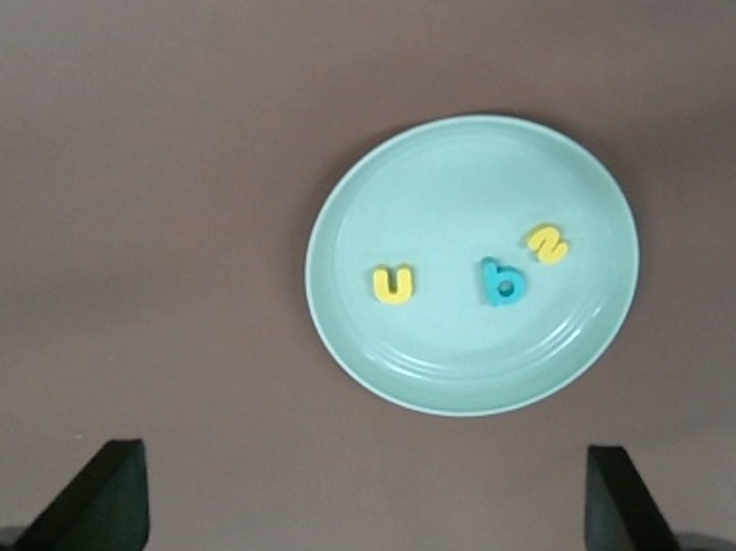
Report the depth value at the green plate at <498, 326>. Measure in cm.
47.7 centimeters
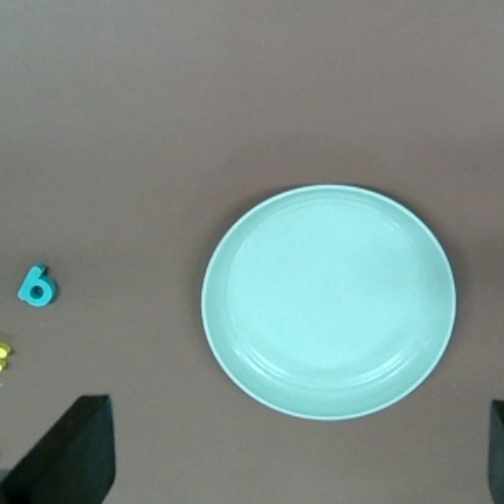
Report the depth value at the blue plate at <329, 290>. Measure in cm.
51.7 centimeters
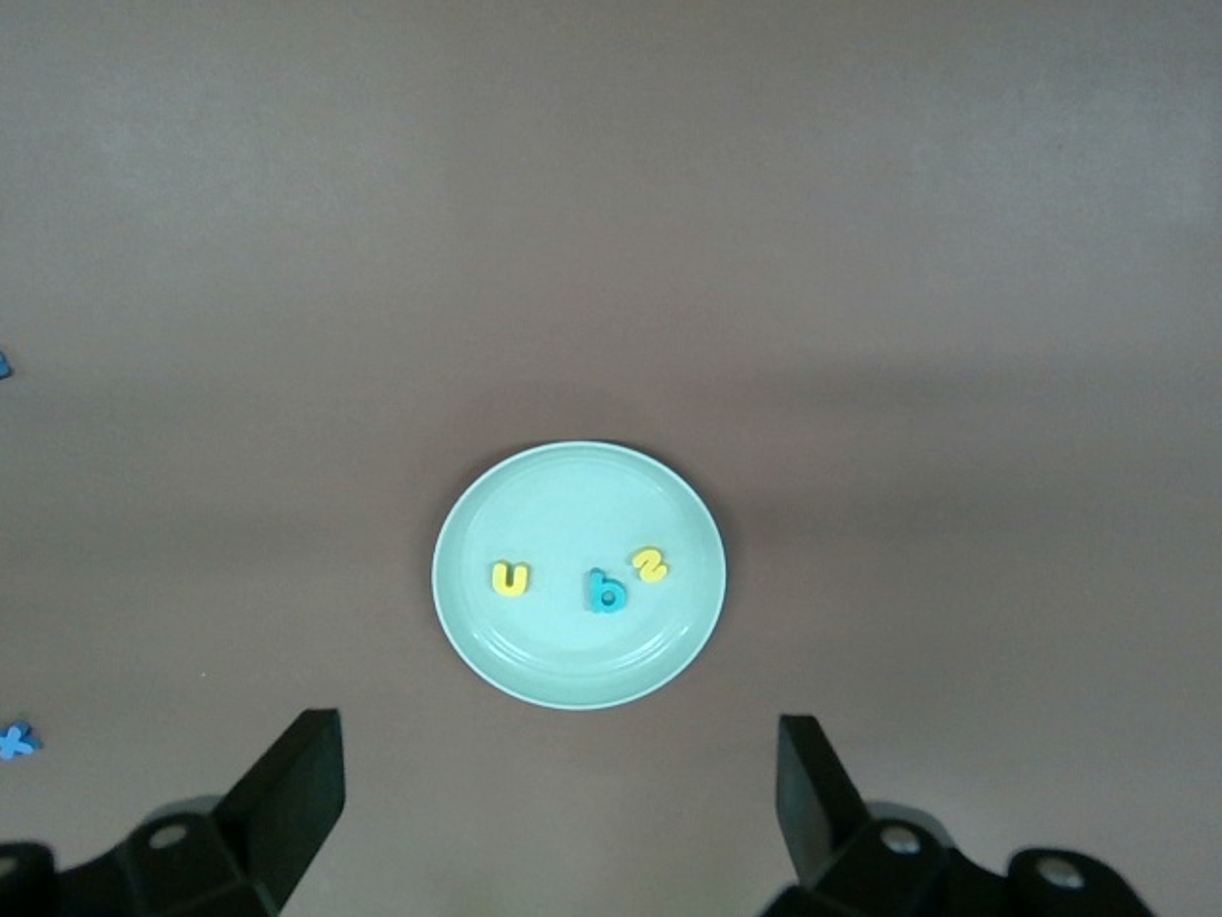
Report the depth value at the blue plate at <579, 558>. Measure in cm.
51.6 centimeters
